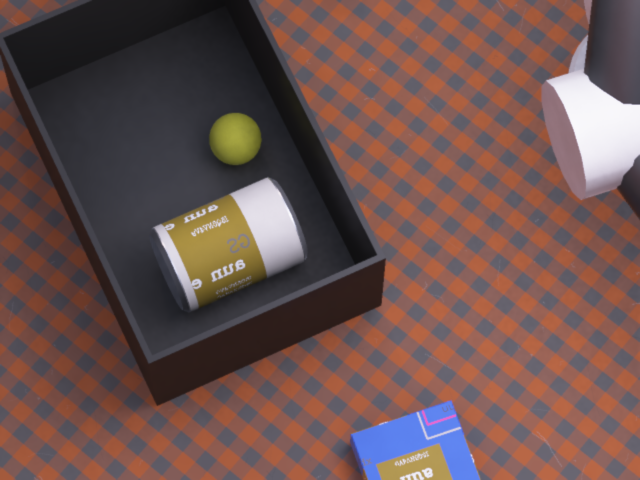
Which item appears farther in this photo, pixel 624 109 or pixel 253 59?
pixel 253 59

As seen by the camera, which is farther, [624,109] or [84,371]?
[84,371]

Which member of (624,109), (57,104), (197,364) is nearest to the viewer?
(624,109)

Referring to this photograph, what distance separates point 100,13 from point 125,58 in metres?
0.088

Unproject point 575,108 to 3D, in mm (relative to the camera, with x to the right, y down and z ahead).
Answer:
(187, -96, 1932)

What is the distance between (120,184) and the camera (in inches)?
85.95

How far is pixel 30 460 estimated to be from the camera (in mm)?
2109

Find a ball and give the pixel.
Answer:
(235, 138)

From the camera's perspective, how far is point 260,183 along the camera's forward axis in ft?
6.955

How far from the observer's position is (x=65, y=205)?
2.153m

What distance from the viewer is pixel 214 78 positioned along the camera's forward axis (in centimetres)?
221.5

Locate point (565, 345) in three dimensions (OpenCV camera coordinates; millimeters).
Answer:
(199, 85, 2143)

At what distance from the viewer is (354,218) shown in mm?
2070

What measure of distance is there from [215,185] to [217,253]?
11.0 centimetres

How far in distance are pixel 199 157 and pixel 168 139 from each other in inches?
1.20

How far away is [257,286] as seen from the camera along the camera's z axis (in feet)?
7.069

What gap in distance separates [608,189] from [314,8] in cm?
38.4

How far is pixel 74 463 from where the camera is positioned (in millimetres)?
2108
